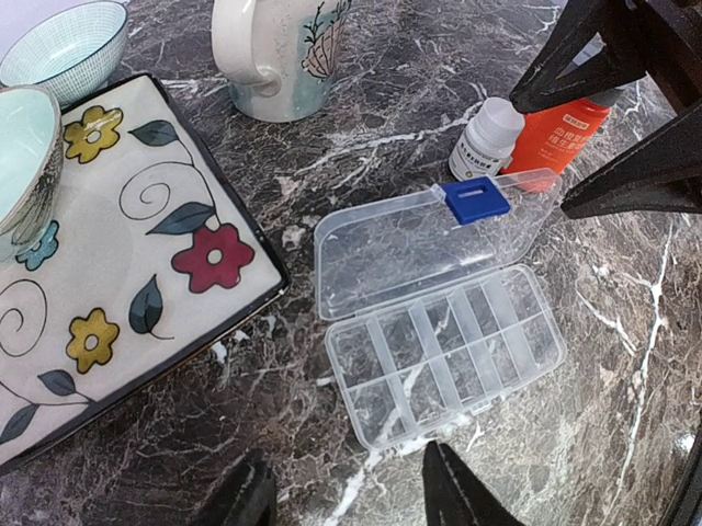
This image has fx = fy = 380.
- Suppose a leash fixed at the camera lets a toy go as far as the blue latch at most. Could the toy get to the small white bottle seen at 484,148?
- No.
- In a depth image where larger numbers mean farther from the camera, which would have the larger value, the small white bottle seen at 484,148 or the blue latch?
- The small white bottle.
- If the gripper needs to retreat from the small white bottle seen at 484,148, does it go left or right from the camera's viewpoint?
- Left.
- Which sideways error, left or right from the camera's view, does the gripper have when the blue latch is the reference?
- Left.
